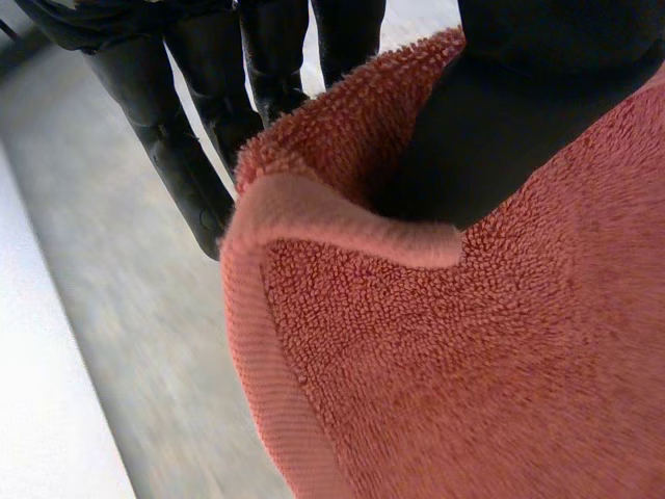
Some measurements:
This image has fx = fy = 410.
Tell me the distance from the viewpoint to the point at (19, 155). Reply in plain English.
The z-distance from the camera to the point at (19, 155) is 965 millimeters.

How far apart are the point at (19, 155) and the point at (197, 280) in real space, point to point? Reply in plain English.
The Euclidean distance from the point at (19, 155) to the point at (197, 280) measures 637 millimeters.

am i right that the point at (21, 310) is further from camera than the point at (52, 251)
(Y/N)
N

